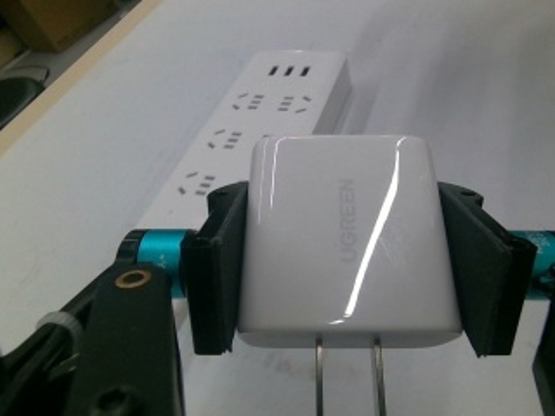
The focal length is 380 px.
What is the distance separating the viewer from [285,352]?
7.64 inches

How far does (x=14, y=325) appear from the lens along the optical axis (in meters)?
0.255

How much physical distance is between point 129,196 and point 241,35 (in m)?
0.258

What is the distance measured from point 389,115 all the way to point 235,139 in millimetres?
125

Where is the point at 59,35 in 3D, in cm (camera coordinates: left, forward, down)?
(156.8, 281.6, -125.0)

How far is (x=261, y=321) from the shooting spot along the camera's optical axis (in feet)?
0.281

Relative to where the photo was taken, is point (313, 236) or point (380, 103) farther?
point (380, 103)

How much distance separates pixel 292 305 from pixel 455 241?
0.137 feet

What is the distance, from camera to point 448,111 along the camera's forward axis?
277mm

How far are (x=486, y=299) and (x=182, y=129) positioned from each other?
325mm

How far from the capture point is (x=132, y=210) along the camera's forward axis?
0.981 feet

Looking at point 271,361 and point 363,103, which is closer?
point 271,361

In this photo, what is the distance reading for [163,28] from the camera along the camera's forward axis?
0.526 meters

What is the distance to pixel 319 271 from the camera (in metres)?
0.089

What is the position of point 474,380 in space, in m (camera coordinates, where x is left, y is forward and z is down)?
(-0.089, 0.163, 0.078)

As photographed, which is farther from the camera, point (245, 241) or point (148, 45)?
point (148, 45)

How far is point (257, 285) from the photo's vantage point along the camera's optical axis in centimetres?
8.9

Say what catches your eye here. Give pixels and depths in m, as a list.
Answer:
- charger (347, 248): 0.090 m
